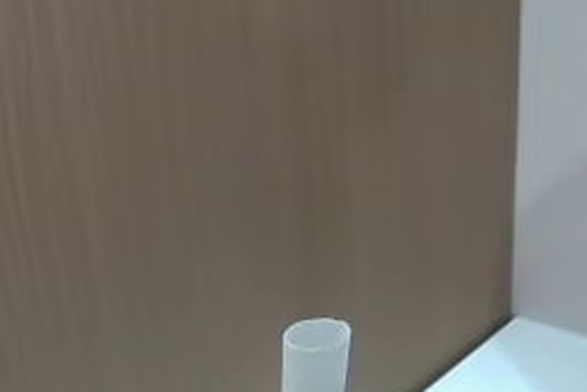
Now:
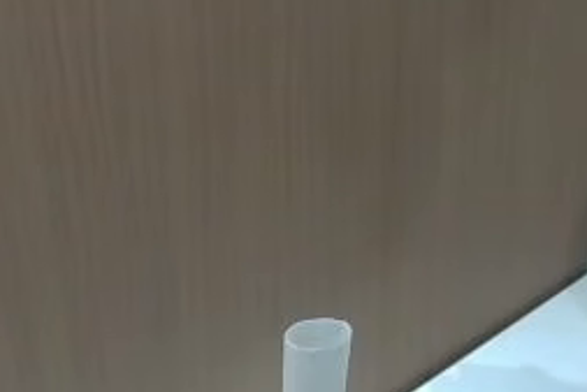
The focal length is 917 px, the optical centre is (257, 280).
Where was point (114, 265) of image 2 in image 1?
[47, 368]
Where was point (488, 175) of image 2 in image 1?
[402, 242]
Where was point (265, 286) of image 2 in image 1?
[194, 370]
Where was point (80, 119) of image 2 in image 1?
[3, 242]
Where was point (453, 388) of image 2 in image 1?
out of view
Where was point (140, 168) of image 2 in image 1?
[64, 278]
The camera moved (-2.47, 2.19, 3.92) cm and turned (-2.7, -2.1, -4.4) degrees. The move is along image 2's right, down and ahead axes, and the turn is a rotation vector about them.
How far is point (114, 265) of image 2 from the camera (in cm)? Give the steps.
Match in image 1: (47, 368)
Lens distortion: small
Corrected for the turn = (47, 368) rotated by (2.7, 2.1, 4.4) degrees = (78, 309)
Disparity in y = 309 - 265 = 44 px
Pixels from centre = 309 - 280 = 29 px
Depth = (focal length * move down - pixels from centre * move ahead) / disparity = (917 * 2.19 - 29 * 3.92) / 44 = (2008.23 - 113.68) / 44 = 1894.55 / 44 = 43.1 cm
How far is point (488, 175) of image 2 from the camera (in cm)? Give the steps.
Match in image 1: (402, 242)
Lens distortion: small
Corrected for the turn = (402, 242) rotated by (2.7, 2.1, 4.4) degrees = (441, 211)
Disparity in x = 441 - 488 = -47 px
Pixels from centre = 441 - 257 = 184 px
Depth = (focal length * move right - pixels from centre * move ahead) / disparity = (917 * (-2.47) - 184 * 3.92) / (-47) = (-2264.99 - 721.28) / (-47) = -2986.27 / (-47) = 63.5 cm
